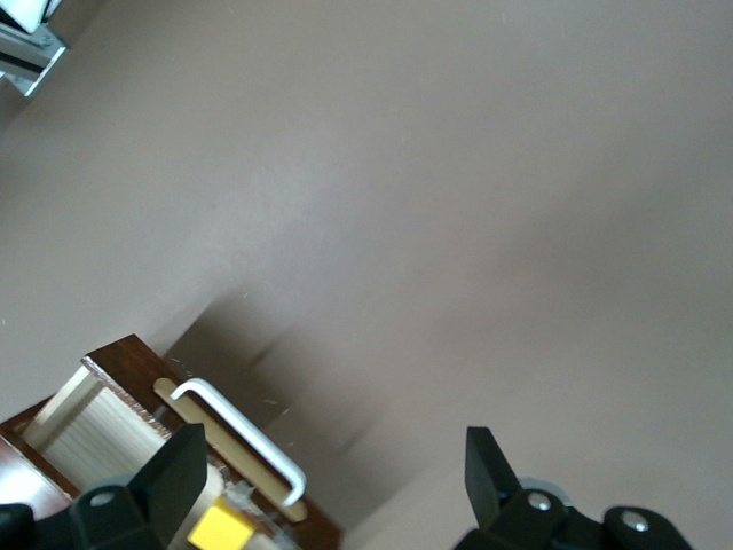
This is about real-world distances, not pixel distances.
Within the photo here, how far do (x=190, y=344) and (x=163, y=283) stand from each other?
0.09 meters

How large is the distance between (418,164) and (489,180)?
0.09 metres

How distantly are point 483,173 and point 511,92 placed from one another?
0.315ft

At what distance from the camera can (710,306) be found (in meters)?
0.53

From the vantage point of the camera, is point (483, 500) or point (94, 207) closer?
point (483, 500)

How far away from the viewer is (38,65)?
1.780 feet

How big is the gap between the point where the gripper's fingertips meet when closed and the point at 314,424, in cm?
46.5

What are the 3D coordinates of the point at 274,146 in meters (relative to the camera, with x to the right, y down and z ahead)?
(-0.117, -0.160, 0.543)

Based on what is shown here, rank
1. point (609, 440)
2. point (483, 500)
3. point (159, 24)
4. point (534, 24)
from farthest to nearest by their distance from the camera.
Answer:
point (609, 440), point (159, 24), point (534, 24), point (483, 500)

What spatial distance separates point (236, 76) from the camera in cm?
53.3

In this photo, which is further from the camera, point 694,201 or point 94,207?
point 94,207

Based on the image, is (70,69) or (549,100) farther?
(70,69)

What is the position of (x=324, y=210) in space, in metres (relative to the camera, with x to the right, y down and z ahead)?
(-0.055, -0.083, 0.551)

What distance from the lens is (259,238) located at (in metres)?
0.56

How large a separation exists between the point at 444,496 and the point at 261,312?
35.4cm

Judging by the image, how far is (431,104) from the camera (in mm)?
519

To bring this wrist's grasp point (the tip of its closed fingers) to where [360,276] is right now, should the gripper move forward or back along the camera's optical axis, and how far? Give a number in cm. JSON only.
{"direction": "forward", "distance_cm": 39.7}

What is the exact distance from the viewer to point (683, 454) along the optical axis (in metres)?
0.56

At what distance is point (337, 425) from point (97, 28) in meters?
0.59

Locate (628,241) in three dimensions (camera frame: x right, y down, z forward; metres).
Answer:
(0.308, -0.042, 0.524)

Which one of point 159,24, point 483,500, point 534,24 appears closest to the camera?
point 483,500

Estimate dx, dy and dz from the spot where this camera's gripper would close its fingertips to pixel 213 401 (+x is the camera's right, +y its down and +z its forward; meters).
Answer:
(-0.145, 0.066, 0.279)

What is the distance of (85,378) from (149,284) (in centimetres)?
17.9

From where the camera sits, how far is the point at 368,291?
0.56 metres

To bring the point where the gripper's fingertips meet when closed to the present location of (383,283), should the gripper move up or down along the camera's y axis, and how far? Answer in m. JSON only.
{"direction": "up", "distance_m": 0.051}

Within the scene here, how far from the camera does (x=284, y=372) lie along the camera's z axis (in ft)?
1.95

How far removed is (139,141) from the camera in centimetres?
55.8
